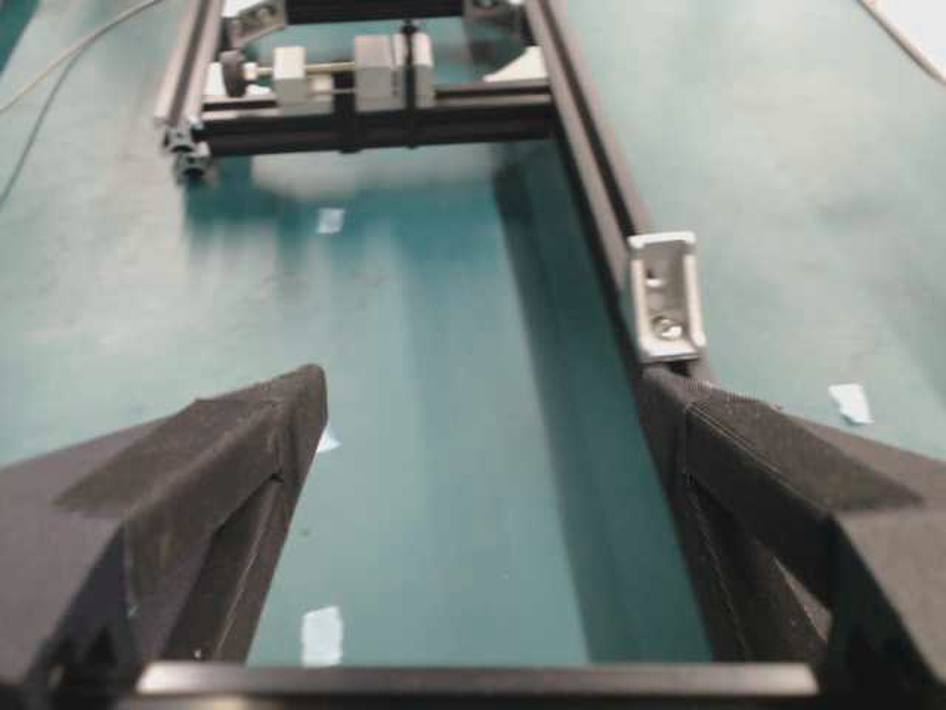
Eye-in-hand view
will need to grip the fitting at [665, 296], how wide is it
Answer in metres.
0.019 m
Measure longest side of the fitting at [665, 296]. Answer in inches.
1.5 in
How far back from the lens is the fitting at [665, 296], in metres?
0.275 m
